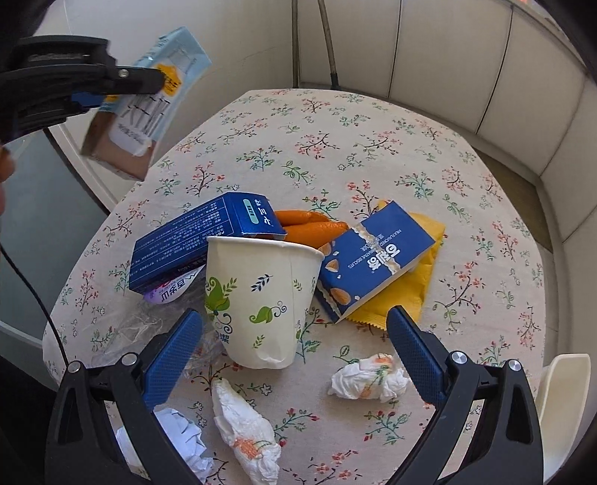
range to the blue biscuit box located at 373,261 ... 0.170 meters
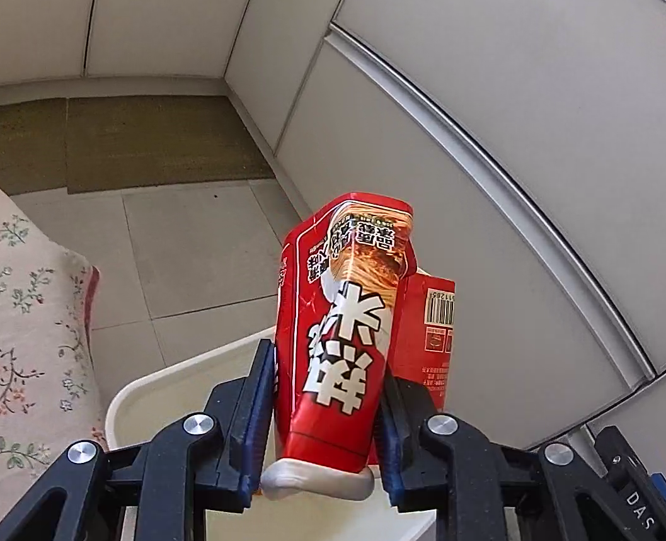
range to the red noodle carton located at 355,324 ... 0.090 meters
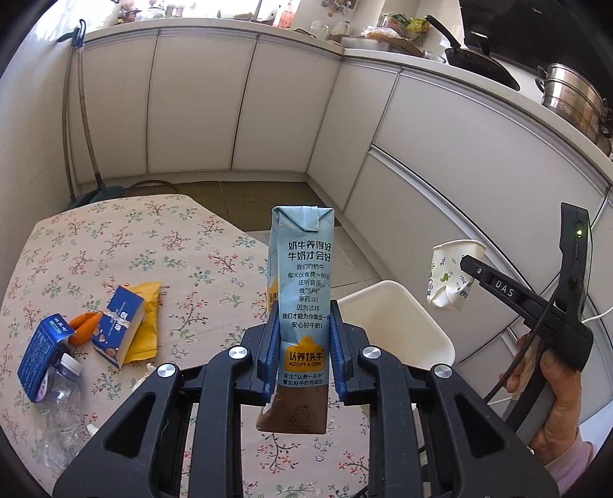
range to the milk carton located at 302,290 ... 0.100 meters
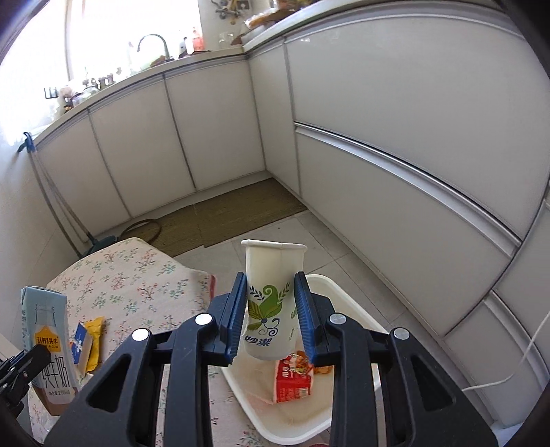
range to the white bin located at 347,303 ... 0.308 meters
